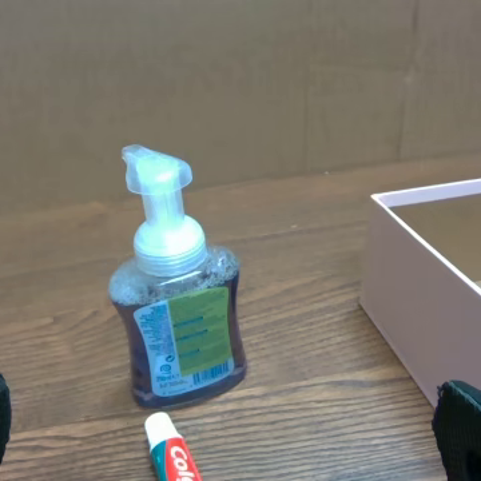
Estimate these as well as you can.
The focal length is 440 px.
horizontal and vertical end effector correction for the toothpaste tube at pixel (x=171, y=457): left by 30 millimetres and down by 145 millimetres
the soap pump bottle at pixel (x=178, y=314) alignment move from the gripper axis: left by 28 millimetres and down by 80 millimetres
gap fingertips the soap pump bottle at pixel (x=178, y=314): 165 millimetres
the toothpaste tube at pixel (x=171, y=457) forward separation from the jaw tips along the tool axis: 95 millimetres
